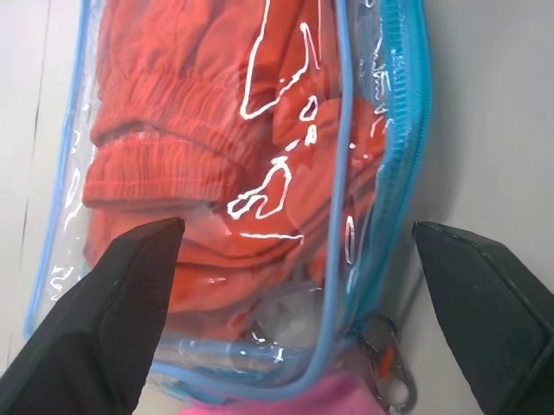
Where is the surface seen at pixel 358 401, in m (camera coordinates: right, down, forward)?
(0.027, 0.064, 0.111)

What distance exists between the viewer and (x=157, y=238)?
0.082m

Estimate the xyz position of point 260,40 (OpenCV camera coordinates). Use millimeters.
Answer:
(-5, -56, 113)

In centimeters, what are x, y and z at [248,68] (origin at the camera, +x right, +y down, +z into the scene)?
(-1.0, -4.7, 11.3)

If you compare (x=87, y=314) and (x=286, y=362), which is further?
(x=286, y=362)

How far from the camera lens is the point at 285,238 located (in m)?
0.105

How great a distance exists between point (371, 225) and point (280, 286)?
3.5 cm

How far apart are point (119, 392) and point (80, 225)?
138 mm

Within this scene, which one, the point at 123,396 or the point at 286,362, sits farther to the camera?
the point at 286,362

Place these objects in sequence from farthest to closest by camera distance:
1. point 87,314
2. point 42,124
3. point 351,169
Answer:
point 42,124 → point 351,169 → point 87,314

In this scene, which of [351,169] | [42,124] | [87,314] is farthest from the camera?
[42,124]

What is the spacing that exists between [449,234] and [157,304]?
0.072 metres

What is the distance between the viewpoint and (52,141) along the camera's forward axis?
0.196 m

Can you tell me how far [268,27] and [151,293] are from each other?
91mm

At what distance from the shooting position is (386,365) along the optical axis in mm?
118

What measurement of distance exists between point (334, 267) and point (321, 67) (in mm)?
62

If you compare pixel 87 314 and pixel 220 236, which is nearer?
pixel 87 314

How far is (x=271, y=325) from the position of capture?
4.41 inches

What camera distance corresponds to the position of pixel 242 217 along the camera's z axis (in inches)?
4.42

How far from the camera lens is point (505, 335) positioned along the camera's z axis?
0.211ft

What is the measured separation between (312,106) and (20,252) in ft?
0.614

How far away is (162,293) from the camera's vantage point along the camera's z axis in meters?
0.083

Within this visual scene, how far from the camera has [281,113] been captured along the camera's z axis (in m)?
0.111
